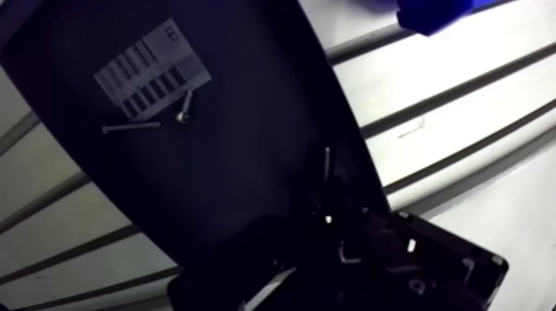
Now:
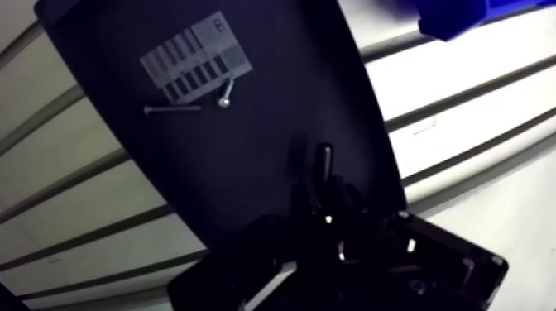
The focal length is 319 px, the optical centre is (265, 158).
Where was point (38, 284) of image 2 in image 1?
[28, 299]
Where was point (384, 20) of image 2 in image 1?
[358, 14]
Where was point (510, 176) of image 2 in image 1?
[508, 175]
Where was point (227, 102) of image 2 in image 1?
[185, 117]
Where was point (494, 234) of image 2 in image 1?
[492, 235]
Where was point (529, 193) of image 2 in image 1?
[529, 191]
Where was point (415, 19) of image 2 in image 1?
[393, 11]
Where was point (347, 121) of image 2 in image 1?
[322, 128]
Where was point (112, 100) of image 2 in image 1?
[68, 121]
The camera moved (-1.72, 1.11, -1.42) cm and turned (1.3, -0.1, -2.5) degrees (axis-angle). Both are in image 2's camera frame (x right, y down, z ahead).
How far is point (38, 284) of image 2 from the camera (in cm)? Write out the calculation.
In image 1: (28, 299)
Lens distortion: too large to triangulate
Estimated depth ≈ 25.7 cm
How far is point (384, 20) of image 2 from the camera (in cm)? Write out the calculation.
In image 1: (358, 14)
Lens distortion: too large to triangulate
Estimated depth ≈ 15.9 cm
